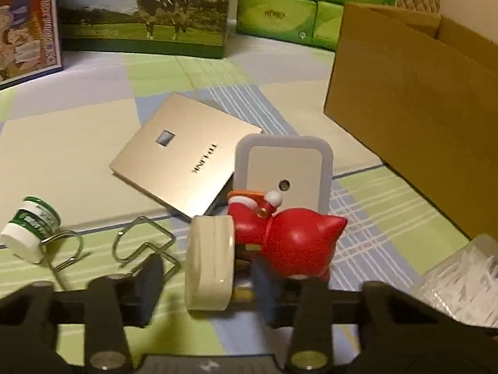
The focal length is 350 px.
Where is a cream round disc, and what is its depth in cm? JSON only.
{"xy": [210, 262], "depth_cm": 16.4}
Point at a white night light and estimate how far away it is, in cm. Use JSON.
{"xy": [283, 167], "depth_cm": 21.4}
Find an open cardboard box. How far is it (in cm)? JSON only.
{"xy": [449, 107], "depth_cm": 21.6}
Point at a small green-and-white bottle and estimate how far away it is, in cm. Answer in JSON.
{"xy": [32, 227], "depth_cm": 18.6}
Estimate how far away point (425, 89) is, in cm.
23.2
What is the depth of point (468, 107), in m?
0.200
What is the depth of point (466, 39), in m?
0.330
